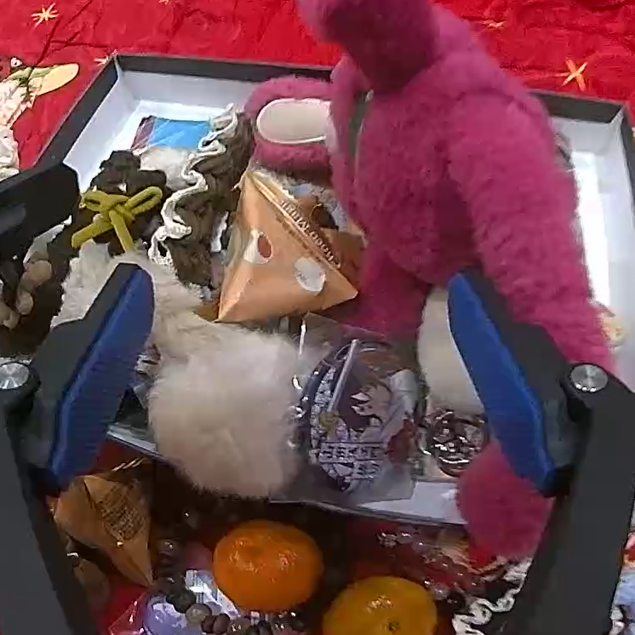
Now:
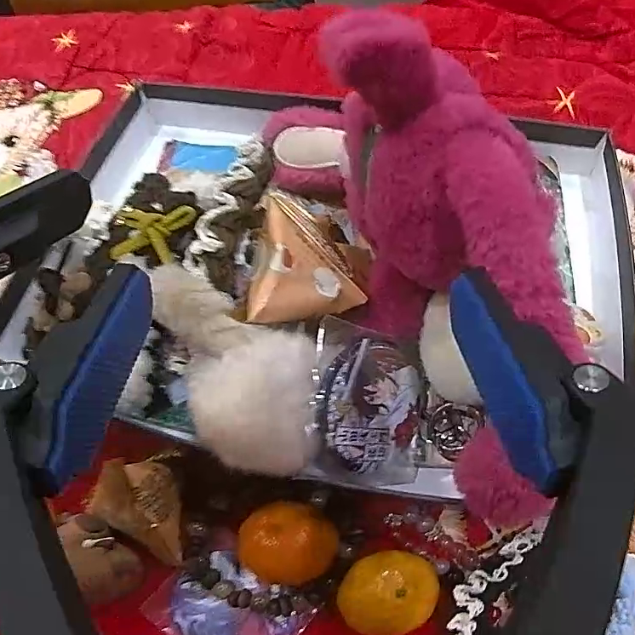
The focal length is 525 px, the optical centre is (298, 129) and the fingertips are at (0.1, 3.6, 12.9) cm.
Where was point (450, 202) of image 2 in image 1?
[454, 180]
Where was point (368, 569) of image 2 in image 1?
[357, 597]
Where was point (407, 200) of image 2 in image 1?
[403, 178]
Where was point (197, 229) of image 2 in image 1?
[162, 212]
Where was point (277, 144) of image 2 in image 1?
[260, 118]
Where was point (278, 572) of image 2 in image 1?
[257, 598]
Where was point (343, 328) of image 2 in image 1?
[329, 327]
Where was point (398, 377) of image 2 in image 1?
[393, 383]
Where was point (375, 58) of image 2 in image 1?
[366, 6]
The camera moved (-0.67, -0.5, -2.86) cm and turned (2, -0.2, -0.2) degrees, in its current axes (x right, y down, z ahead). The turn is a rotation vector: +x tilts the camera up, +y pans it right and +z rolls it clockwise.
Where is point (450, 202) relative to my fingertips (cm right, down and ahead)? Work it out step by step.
Same point in image 1: (454, 180)
Lens distortion: small
Corrected for the turn = (454, 180) rotated by (-2, 0.2, 0.2) degrees = (456, 199)
Shift in x = 456 - 450 = 6 px, too small to triangulate
Estimated depth ≈ 16.5 cm
Right of the camera ≈ 5.0 cm
Down from the camera ≈ 2.4 cm
From the fingertips = (right, down, depth) - fingertips = (5.0, 2.4, 16.5) - (0.1, 3.6, 12.9) = (4.9, -1.2, 3.6) cm
If I closed now, would that point be between the fingertips? no
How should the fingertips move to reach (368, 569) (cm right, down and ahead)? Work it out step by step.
Same point in image 1: (357, 597)
Lens distortion: too large to triangulate
Estimated depth ≈ 14.7 cm
Right of the camera ≈ 2.7 cm
Down from the camera ≈ 16.9 cm
From the fingertips = (right, down, depth) - fingertips = (2.7, 16.9, 14.7) - (0.1, 3.6, 12.9) = (2.6, 13.3, 1.8) cm
If I closed now, would that point be between the fingertips? no
